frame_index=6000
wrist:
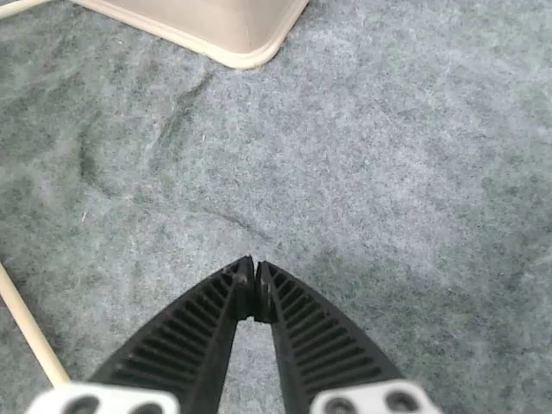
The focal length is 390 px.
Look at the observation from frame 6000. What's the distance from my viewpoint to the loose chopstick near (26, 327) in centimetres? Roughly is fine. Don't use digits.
Fifteen centimetres

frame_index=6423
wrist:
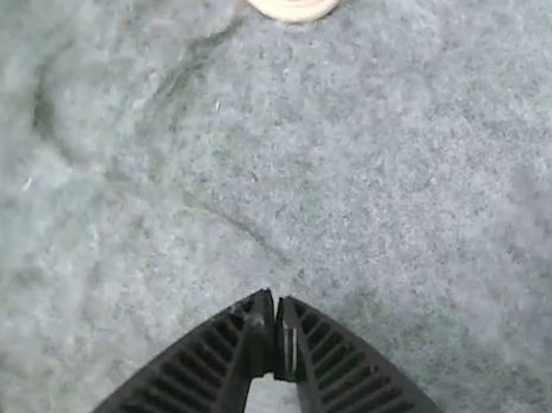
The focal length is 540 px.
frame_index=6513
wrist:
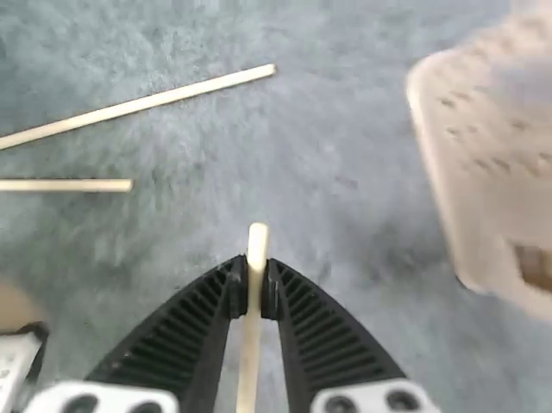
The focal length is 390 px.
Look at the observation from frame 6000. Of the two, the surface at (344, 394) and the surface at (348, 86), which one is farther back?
The surface at (348, 86)

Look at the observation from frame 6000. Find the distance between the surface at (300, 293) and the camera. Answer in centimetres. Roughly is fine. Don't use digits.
Eleven centimetres

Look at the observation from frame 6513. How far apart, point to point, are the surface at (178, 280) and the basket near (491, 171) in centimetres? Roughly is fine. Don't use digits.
Seventeen centimetres

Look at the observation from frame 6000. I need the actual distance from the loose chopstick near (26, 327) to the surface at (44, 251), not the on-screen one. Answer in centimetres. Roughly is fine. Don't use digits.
Three centimetres

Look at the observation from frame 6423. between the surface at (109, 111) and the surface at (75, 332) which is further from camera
The surface at (109, 111)

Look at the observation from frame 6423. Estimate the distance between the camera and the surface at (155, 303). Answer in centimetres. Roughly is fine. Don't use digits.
Sixteen centimetres

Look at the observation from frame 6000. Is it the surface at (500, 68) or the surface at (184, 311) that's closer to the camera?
The surface at (184, 311)

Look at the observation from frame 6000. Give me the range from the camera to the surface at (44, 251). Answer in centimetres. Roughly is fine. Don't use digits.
Seventeen centimetres

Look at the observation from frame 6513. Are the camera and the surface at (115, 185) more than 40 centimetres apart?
No

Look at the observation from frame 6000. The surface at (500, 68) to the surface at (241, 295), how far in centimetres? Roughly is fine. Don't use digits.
Sixteen centimetres

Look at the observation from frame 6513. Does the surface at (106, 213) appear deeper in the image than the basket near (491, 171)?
Yes

